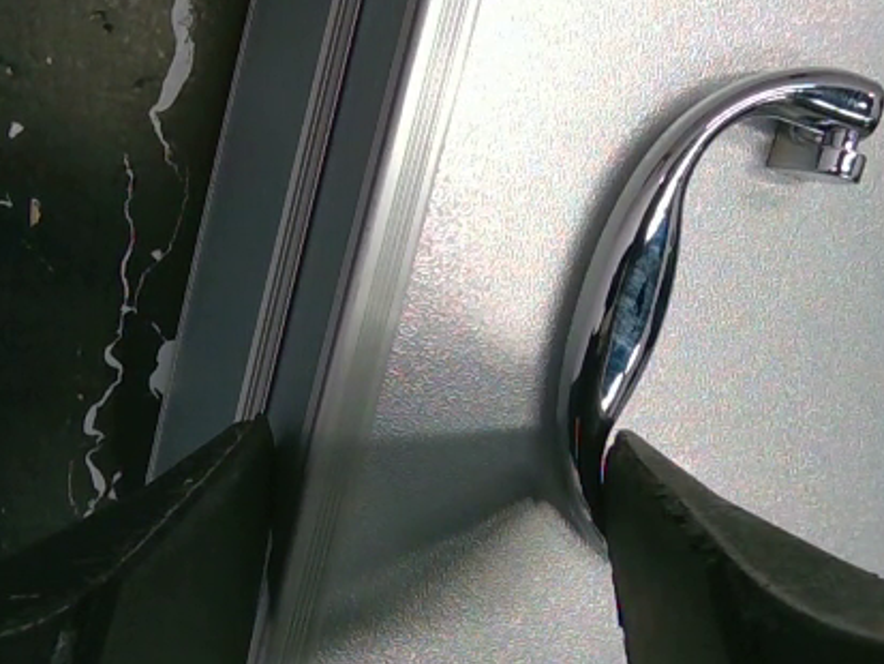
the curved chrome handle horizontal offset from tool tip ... 6.6 centimeters right
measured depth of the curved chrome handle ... 14.1 centimeters
